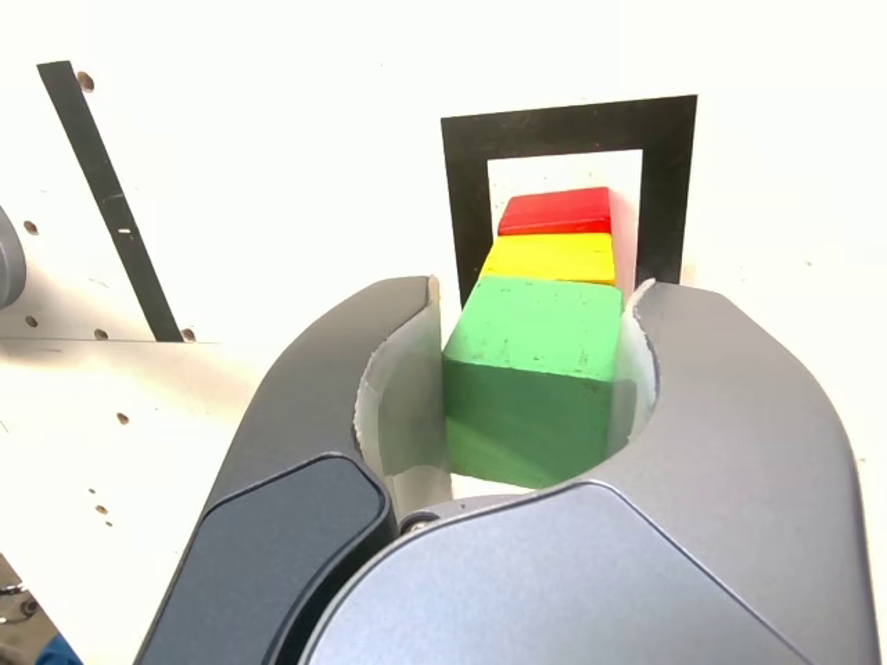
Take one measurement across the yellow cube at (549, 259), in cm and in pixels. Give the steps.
Physical size ≈ 4.1 cm
Edge pixels: (487, 259), (614, 259)
Size in the image = 614 - 487 = 127 px
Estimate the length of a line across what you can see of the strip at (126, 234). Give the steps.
Physical size ≈ 15.0 cm
Edge pixels: (52, 63), (173, 341)
Size in the image = √((173 - 52)² + (341 - 63)²) = 303 px
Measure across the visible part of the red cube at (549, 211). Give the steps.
Physical size ≈ 4.0 cm
Edge pixels: (503, 212), (610, 210)
Size in the image = √((610 - 503)² + (212 - 210)²) = 107 px
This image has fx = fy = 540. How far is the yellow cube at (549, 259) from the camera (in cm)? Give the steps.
Depth = focal length × physical size / size in the image = 540 × 4.1 / 127 = 17.4 cm
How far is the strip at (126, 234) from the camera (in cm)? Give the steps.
Depth = focal length × physical size / size in the image = 540 × 15.0 / 303 = 26.7 cm
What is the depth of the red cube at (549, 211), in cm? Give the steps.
Depth = focal length × physical size / size in the image = 540 × 4.0 / 107 = 20.2 cm
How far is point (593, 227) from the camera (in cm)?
18.9
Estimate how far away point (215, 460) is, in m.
0.37
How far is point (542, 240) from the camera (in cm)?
18.9
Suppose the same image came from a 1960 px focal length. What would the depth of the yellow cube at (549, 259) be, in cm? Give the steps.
Depth = focal length × physical size / size in the image = 1960 × 4.1 / 127 = 63.3 cm
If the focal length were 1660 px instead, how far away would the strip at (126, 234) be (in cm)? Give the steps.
Depth = focal length × physical size / size in the image = 1660 × 15.0 / 303 = 82.2 cm
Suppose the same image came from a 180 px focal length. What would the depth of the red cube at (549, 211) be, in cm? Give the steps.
Depth = focal length × physical size / size in the image = 180 × 4.0 / 107 = 6.7 cm
